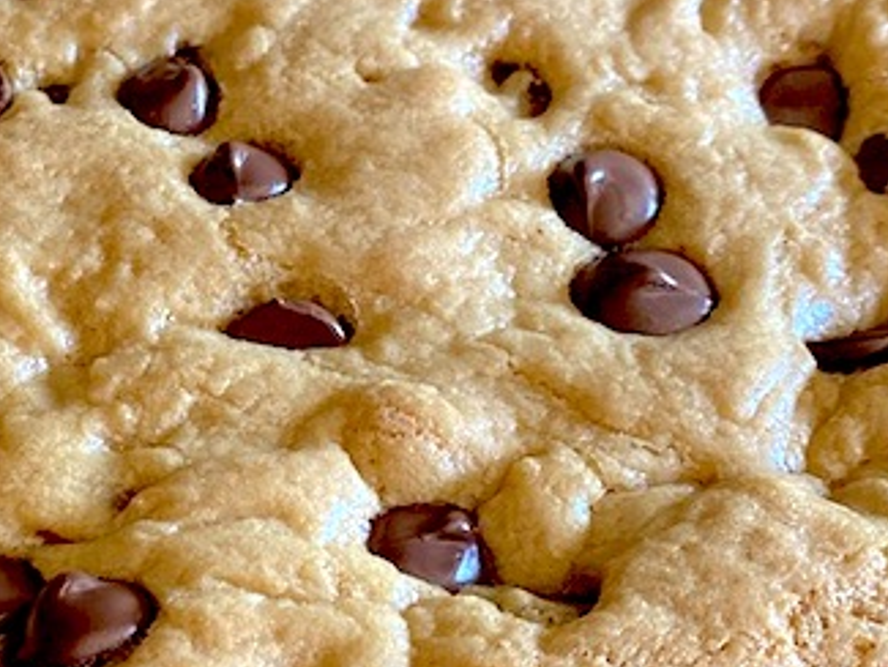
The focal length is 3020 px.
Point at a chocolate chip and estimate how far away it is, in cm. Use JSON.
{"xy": [643, 291], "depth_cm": 25.4}
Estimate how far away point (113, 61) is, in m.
0.279
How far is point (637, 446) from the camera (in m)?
0.246
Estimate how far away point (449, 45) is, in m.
0.278
